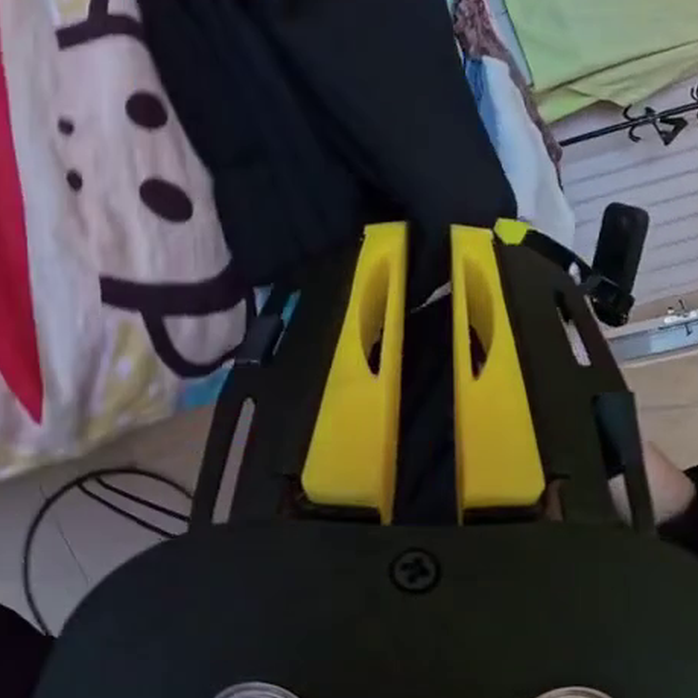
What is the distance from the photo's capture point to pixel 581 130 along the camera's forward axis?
1771 mm

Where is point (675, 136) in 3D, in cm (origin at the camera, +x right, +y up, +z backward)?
(156.2, 95.6, -146.6)

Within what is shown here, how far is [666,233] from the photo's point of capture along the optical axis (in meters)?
1.802

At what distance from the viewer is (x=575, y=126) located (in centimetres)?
178.2

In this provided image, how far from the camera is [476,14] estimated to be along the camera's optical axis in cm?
65.5

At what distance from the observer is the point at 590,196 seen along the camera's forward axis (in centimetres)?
195.3

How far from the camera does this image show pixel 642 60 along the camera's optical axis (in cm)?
130.7

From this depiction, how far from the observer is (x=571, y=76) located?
1469mm

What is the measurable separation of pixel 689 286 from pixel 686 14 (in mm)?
1450

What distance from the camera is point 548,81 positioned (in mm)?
1513

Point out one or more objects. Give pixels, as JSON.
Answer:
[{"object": "black pants", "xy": [291, 40]}]

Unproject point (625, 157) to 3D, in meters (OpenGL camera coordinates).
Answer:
(1.439, 0.951, -1.756)

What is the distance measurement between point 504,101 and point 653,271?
1.946 meters
